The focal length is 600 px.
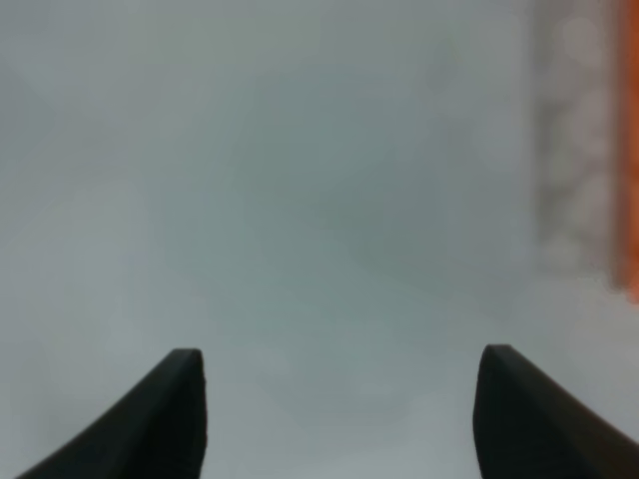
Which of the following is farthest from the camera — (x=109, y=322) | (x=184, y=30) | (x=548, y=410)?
(x=109, y=322)

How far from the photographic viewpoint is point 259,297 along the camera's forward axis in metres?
0.288

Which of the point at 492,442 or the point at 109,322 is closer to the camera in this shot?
the point at 492,442

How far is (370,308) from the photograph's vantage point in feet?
0.954

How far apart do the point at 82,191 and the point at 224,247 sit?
0.221 ft

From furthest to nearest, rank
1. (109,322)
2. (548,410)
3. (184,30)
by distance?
(109,322) > (184,30) > (548,410)

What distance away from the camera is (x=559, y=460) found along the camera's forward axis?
0.087 meters

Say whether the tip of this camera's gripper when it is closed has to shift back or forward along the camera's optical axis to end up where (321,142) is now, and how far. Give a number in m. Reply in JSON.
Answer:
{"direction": "forward", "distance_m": 0.146}

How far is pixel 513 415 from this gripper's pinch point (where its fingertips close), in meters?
0.035

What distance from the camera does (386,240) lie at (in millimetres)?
282

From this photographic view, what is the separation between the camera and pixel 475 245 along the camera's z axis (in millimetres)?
283

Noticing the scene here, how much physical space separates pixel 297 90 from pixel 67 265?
13.3 centimetres

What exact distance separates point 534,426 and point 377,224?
18.9 centimetres

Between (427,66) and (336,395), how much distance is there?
6.37 inches

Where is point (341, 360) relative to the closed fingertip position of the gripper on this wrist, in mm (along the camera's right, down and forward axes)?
(5, 28, 173)

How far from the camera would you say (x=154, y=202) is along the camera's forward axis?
0.275 metres

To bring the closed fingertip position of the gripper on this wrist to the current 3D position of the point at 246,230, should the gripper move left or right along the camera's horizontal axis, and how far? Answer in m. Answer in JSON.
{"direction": "left", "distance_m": 0.040}

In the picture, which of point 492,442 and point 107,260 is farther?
point 107,260

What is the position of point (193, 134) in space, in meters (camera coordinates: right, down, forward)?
(-0.058, -0.048, 0.268)

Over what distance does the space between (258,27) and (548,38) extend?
12.3cm

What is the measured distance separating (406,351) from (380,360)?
1.3cm

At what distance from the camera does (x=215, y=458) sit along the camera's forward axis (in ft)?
1.011

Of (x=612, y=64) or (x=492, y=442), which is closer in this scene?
(x=492, y=442)

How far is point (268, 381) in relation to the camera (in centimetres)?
29.9

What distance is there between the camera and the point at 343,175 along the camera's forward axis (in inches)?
10.77

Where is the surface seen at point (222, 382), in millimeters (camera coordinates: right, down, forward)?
(-51, 69, 299)

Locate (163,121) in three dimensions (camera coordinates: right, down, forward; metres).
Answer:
(-0.071, -0.053, 0.266)
